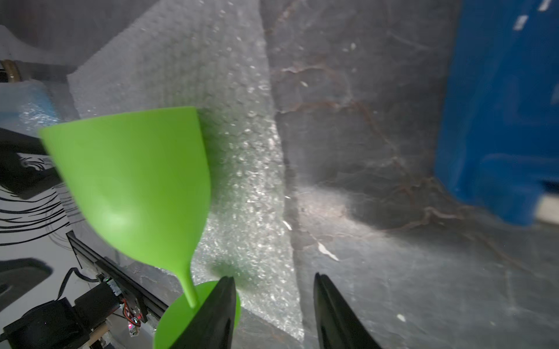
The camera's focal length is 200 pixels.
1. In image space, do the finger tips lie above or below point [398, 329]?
above
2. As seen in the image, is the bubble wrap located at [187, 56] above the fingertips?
yes
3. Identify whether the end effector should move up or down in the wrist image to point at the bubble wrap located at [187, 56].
up
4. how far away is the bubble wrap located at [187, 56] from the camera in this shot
14.6 cm
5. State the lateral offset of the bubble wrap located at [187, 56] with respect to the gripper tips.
left: 6.6 cm
